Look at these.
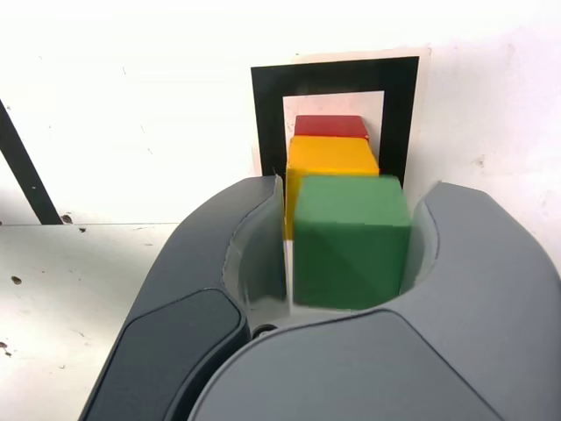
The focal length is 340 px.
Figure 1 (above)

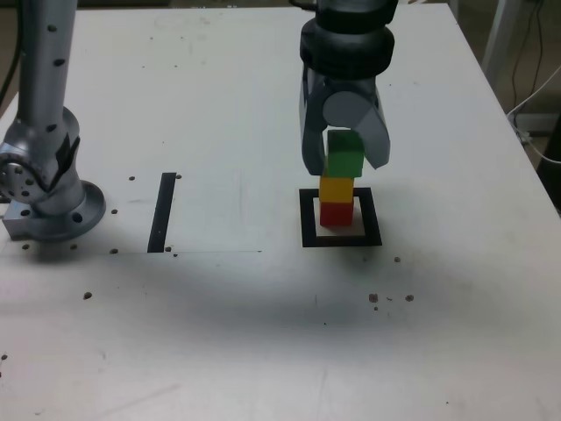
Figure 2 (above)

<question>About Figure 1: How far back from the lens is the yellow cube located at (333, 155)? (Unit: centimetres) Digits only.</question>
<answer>16.3</answer>
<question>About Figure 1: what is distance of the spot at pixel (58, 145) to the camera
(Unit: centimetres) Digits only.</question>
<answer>24.1</answer>
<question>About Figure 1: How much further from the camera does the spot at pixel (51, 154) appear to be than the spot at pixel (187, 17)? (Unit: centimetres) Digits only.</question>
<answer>5.3</answer>
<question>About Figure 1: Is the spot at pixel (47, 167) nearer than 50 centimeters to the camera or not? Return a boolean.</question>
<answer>true</answer>
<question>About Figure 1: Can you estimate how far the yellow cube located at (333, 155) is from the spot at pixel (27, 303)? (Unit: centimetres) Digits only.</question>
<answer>34.5</answer>
